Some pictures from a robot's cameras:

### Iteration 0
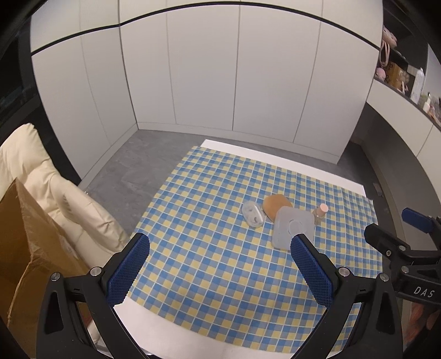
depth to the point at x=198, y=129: 1301 mm
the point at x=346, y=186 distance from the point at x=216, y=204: 390 mm
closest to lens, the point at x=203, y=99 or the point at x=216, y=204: The point at x=216, y=204
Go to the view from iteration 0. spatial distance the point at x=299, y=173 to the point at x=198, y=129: 1047 mm
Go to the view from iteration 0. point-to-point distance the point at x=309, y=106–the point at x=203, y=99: 741 mm

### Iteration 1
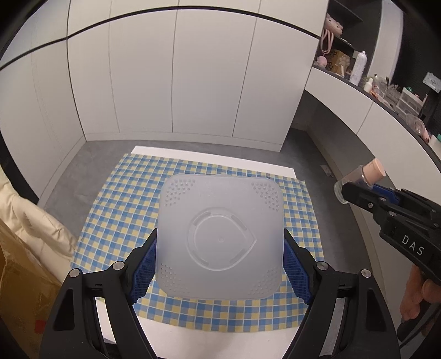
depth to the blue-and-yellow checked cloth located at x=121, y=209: 357 mm
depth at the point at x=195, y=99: 1054 mm
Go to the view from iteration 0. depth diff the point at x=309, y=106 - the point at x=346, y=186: 515 mm

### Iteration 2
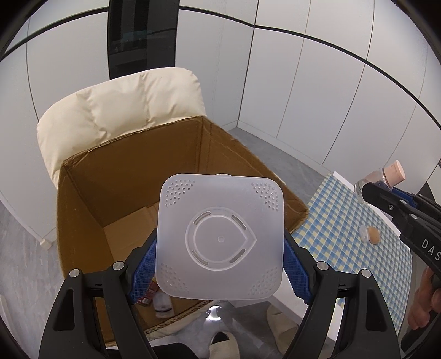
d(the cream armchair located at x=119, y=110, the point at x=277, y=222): 473 mm
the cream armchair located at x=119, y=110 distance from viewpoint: 370 mm
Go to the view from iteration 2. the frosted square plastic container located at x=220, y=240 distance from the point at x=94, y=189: 303 mm
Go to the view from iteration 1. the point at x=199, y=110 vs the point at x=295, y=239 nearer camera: The point at x=295, y=239
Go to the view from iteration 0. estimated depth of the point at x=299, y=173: 426 mm
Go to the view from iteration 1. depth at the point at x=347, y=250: 840 mm
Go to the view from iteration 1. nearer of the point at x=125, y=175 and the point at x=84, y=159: The point at x=125, y=175
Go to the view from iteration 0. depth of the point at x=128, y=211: 870 mm
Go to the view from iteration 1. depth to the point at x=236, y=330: 225 mm
